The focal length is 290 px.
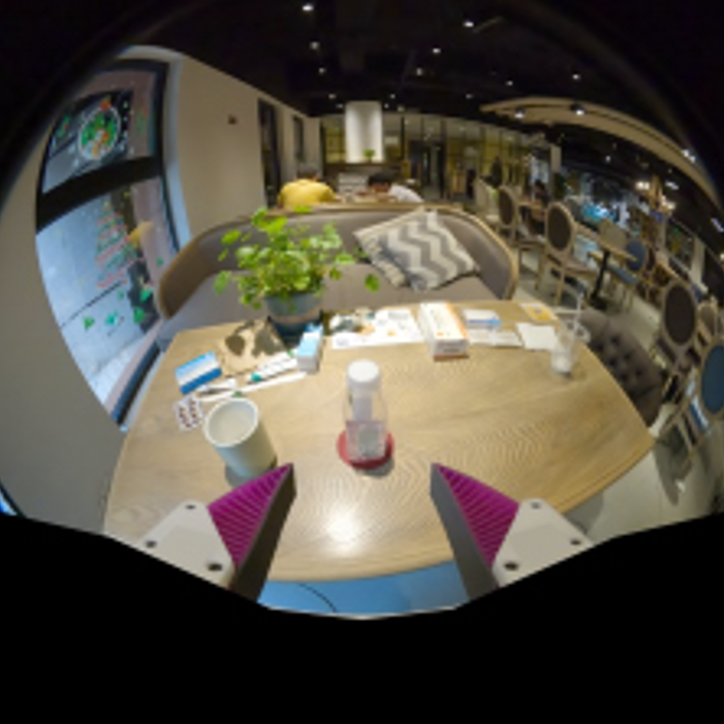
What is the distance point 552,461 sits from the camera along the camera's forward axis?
0.38m

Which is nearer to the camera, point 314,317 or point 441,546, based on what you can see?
point 441,546

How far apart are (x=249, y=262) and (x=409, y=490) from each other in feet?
1.63

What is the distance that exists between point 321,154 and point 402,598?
6.71 m

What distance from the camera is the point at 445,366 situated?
0.57 meters

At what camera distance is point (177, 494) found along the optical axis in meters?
0.35

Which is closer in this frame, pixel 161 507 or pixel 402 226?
pixel 161 507

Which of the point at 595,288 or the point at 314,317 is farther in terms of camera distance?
the point at 595,288

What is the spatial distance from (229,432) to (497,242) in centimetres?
139.9

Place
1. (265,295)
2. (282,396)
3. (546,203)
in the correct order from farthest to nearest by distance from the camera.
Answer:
(546,203) → (265,295) → (282,396)

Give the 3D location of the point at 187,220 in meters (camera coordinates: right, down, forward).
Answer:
(-1.125, -0.913, 1.407)

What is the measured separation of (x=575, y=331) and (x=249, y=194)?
3110mm

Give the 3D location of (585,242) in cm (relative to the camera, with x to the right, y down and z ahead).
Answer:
(424.2, -225.7, 374.1)

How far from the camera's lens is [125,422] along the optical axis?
0.94m

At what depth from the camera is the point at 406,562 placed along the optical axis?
0.29 meters

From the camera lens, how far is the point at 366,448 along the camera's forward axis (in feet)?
1.25

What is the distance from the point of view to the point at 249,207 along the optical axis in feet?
8.28

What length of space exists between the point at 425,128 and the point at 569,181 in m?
3.23

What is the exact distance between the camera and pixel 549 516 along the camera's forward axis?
8.1 centimetres

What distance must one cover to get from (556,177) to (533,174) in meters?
0.77

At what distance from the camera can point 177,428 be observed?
1.499 ft

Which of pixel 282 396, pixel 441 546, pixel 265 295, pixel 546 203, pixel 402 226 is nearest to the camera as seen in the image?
pixel 441 546

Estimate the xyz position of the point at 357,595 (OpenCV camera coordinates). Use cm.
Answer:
(-1.8, 81.6, 74.0)
